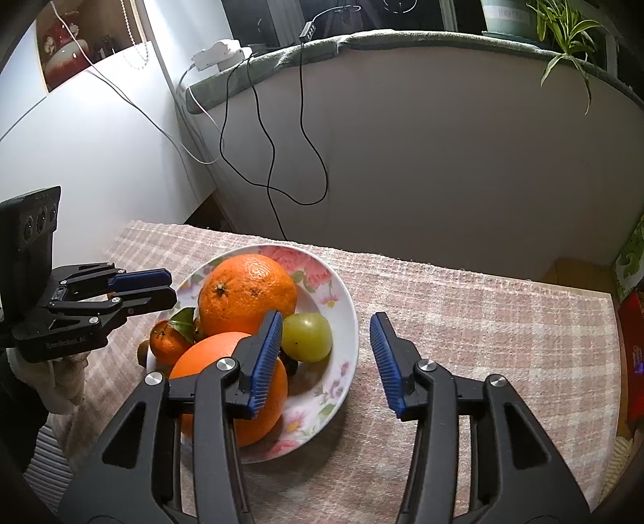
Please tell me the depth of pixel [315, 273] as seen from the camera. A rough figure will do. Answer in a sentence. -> It's about 19 cm away.
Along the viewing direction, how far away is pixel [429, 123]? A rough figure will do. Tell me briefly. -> About 35 cm.
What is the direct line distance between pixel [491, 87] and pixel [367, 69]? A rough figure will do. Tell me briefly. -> ~21 cm
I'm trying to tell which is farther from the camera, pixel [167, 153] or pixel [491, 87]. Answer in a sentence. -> It's pixel [167, 153].
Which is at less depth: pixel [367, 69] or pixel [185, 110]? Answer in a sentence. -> Pixel [367, 69] is nearer.
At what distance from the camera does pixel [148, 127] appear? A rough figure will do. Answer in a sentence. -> Its depth is about 44 cm.
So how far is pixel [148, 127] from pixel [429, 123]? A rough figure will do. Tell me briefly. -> Straight line: 63 cm.
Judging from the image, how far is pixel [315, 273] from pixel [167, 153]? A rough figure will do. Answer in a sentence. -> I'd say 59 cm.
